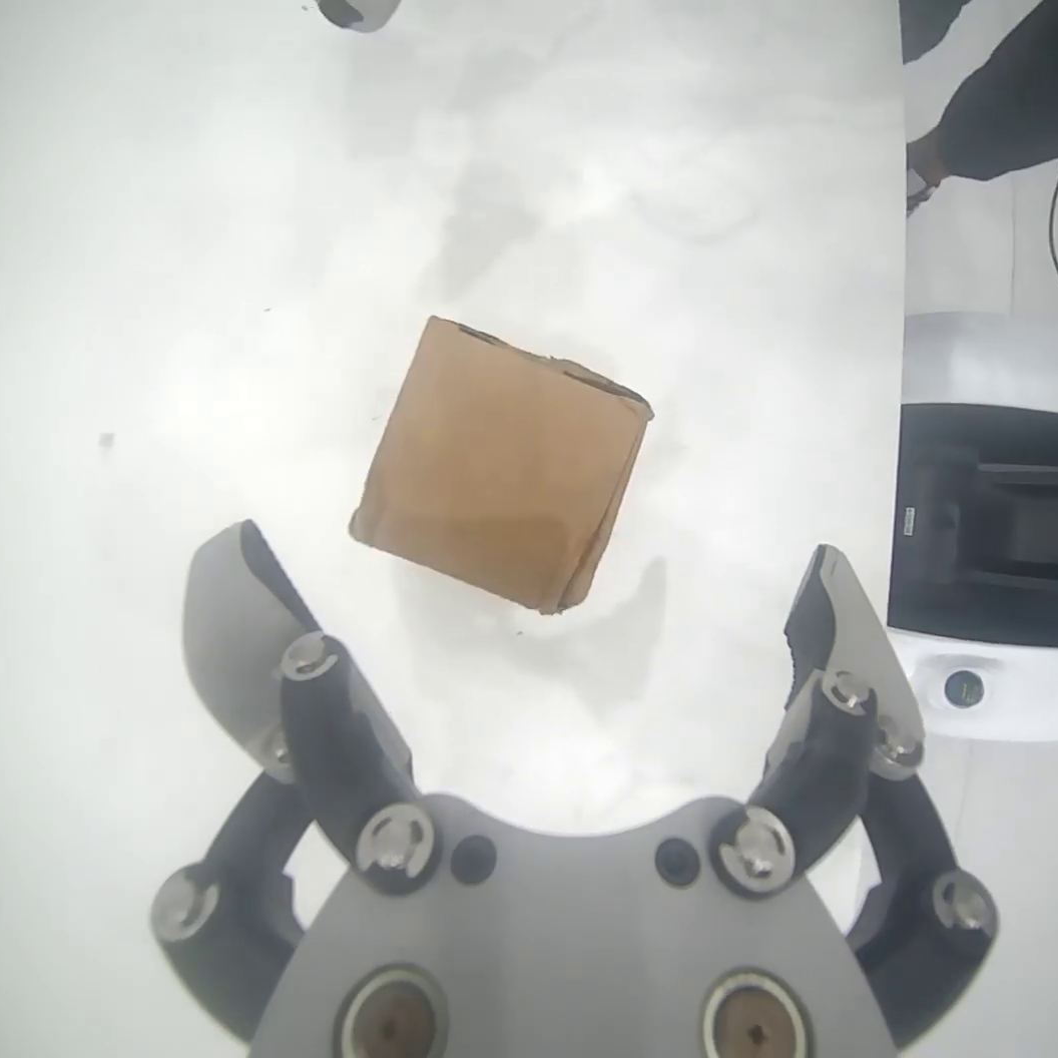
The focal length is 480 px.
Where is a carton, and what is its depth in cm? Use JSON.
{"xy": [503, 475], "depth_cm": 15.9}
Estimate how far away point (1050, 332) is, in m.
0.611
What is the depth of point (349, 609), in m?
0.241
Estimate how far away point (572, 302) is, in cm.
24.5
